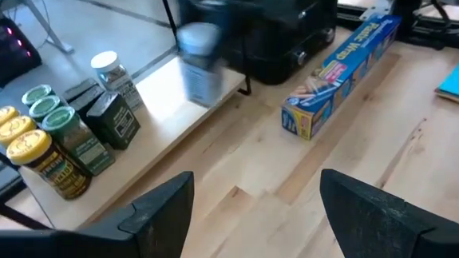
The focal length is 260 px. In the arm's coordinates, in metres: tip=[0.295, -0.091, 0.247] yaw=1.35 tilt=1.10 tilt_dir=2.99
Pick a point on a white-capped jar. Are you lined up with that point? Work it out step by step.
White-capped jar: at (115, 78)
Going straight down, the gripper lands: below the picture
Error right in the picture ≈ -0.229 m
Error up in the picture ≈ 0.312 m
Picture right, in the arm's axes = (cos(yaw), sin(yaw)) = (cos(1.35), sin(1.35)) = (0.219, 0.976)
Picture up, in the arm's axes = (-sin(yaw), cos(yaw)) = (-0.976, 0.219)
Move = error right × picture right + error up × picture up = -0.229 × (0.219, 0.976) + 0.312 × (-0.976, 0.219) = (-0.355, -0.155) m
Goal = tip + move = (0.295, -0.091) + (-0.355, -0.155) = (-0.060, -0.246) m
Distance to move = √((-0.355)² + (-0.155)²) = 0.387 m
Lined up (within 0.02 m)? 0.387 ≥ 0.02, so no
